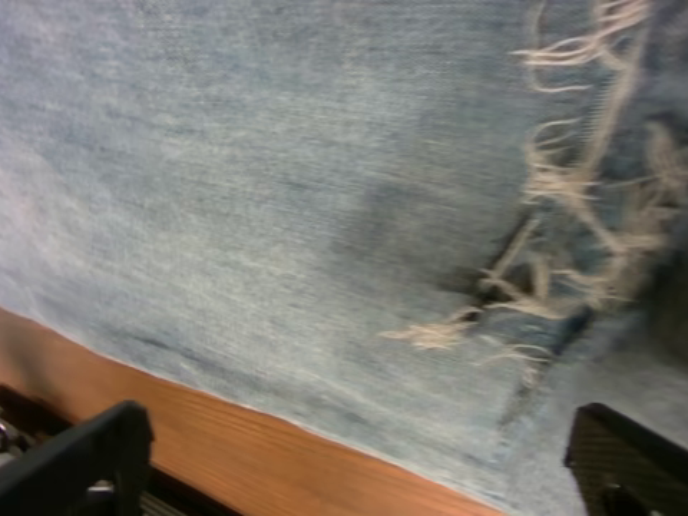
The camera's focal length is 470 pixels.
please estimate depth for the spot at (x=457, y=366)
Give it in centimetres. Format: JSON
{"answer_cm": 15.6}
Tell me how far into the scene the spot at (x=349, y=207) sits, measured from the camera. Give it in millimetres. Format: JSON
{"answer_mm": 144}
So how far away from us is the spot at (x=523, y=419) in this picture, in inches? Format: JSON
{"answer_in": 6.0}
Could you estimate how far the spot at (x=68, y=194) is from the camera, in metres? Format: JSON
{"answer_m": 0.227}
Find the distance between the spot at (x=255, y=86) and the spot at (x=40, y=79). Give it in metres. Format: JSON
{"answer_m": 0.113}
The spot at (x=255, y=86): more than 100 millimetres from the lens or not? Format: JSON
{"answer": true}
